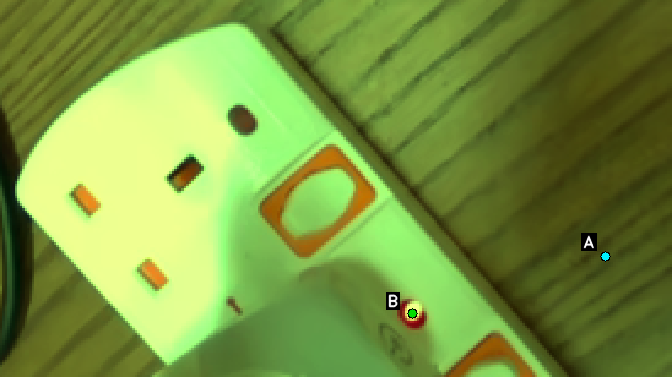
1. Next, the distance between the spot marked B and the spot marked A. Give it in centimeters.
5
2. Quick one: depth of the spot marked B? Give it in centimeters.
16
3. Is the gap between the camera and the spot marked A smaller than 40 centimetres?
yes
